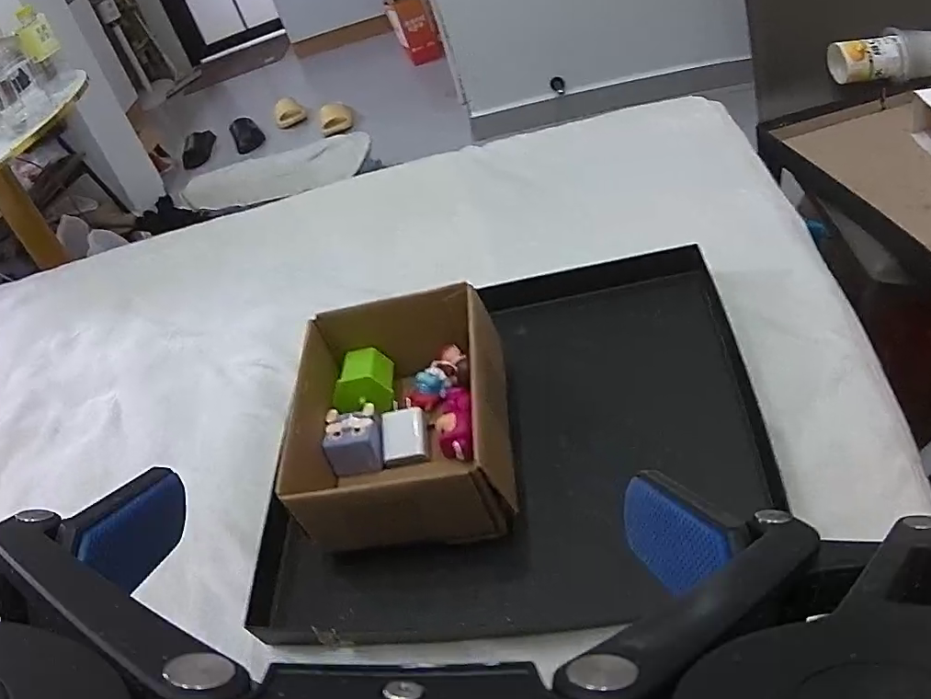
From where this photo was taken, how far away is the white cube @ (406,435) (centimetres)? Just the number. 54.5
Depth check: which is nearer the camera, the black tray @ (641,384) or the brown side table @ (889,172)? black tray
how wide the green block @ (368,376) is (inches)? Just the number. 2.0
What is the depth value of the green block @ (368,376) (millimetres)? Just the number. 568
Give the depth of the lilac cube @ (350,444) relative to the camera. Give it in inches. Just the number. 20.9
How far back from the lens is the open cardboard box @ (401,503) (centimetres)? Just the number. 43.6
